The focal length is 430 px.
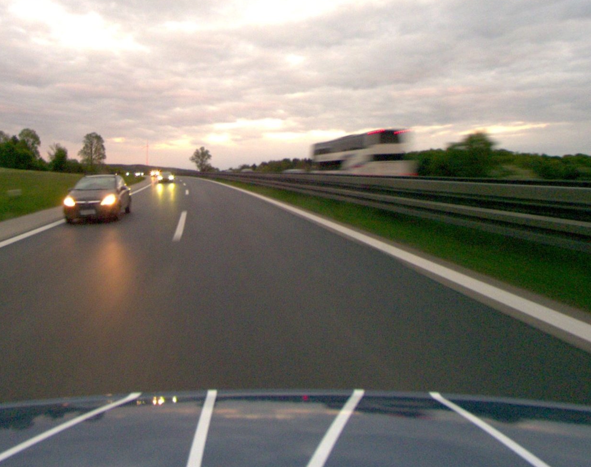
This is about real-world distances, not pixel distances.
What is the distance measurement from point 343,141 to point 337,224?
2356 centimetres

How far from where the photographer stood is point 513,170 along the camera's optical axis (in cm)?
3778

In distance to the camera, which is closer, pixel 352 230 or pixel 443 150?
pixel 352 230

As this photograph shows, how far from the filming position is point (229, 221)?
13.4 m

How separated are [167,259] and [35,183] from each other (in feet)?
134

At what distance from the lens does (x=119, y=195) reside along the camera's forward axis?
519 inches

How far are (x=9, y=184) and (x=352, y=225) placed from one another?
3899cm

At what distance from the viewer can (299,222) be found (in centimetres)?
1294

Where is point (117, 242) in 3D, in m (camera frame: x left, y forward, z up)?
(4.17, 9.65, -0.25)

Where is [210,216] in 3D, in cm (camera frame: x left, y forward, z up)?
(298, 1471, 58)

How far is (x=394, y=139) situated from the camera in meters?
27.0

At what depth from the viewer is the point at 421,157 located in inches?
1089

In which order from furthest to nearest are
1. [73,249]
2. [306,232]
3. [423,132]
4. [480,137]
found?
1. [480,137]
2. [423,132]
3. [306,232]
4. [73,249]

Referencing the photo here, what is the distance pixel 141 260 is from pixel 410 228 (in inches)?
237

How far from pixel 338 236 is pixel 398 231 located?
52.3 inches

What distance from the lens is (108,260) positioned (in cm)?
776

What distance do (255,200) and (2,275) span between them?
14.5 meters

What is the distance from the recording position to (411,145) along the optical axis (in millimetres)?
27166

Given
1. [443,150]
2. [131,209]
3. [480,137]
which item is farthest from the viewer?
[443,150]

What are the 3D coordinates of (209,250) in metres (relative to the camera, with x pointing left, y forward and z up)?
(1.80, 8.81, -0.35)

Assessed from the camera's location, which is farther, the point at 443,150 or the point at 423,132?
the point at 443,150

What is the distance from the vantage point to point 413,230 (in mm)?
10434

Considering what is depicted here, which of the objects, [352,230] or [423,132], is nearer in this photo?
[352,230]
